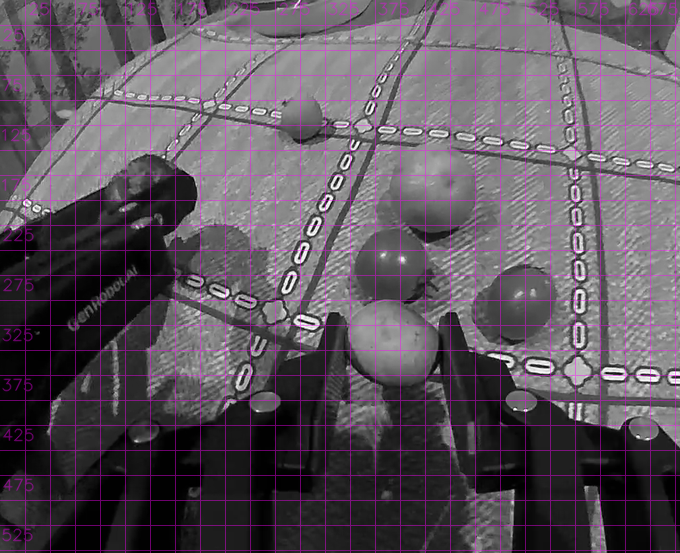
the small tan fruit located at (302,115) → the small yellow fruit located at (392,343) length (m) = 0.170
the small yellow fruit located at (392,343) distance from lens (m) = 0.109
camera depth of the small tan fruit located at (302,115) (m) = 0.229
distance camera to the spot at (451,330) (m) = 0.110
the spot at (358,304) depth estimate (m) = 0.171
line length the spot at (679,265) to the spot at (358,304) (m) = 0.156
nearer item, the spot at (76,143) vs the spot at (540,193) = spot at (540,193)
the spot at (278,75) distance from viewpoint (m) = 0.289
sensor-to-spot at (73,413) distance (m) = 0.158
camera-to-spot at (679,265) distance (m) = 0.144
